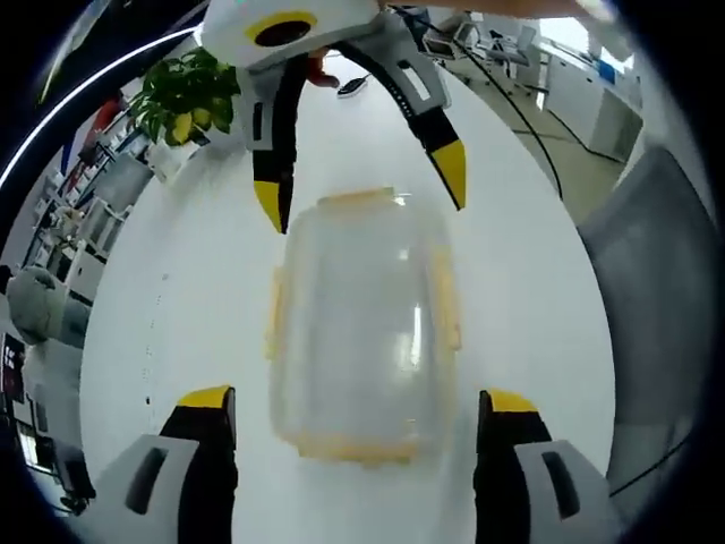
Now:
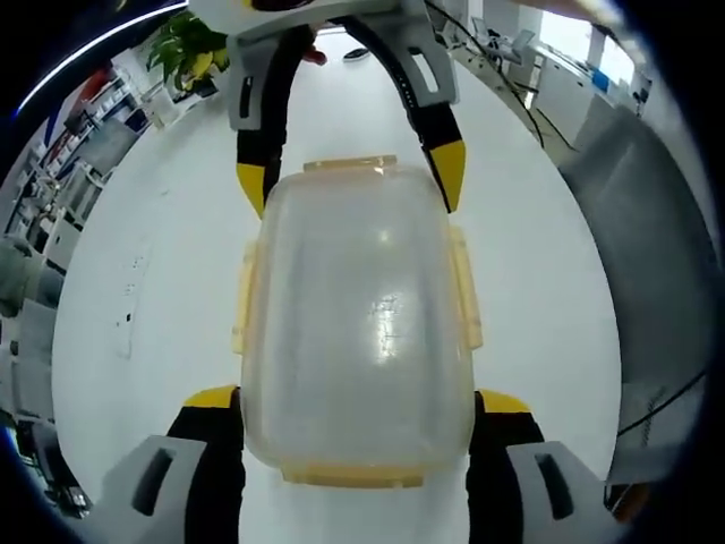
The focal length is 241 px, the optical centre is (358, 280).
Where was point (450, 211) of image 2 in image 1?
moved
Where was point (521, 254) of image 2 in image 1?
[511, 384]
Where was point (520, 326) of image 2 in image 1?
hidden
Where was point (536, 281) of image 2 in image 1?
hidden
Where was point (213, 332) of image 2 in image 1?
hidden
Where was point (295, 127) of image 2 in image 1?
hidden
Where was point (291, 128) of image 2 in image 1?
hidden
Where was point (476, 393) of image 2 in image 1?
on the gripper
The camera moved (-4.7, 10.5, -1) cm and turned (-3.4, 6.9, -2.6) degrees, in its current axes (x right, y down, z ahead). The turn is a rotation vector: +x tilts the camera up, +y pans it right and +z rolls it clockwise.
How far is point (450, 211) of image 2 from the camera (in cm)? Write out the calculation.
Match in image 1: it moved, so can't triangulate
Estimated depth ≈ 14.1 cm
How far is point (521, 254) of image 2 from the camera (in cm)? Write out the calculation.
Match in image 1: (511, 384)
Lens distortion: too large to triangulate
Estimated depth ≈ 18.3 cm
